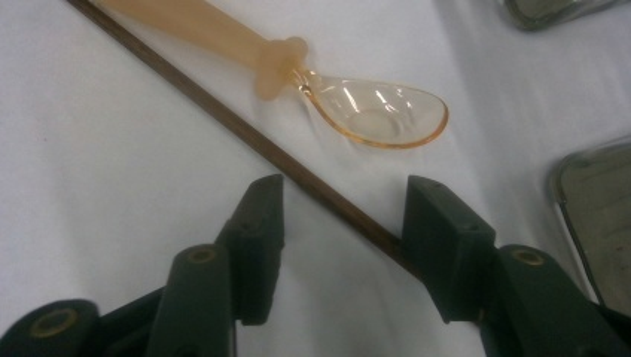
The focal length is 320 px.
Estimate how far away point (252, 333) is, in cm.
10.7
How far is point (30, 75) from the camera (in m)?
0.11
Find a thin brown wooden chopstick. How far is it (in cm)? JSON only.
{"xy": [310, 182], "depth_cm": 11.1}
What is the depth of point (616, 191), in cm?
10.4
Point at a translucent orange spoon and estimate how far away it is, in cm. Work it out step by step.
Pixel: (390, 115)
Edges: (258, 96), (281, 40)
Span in the image = sqrt((281 - 258)**2 + (96 - 40)**2) = 61 px
True span ~ 2.2 cm
Distance = focal length * true span / span in the image = 320 * 2.2 / 61 = 11.5 cm
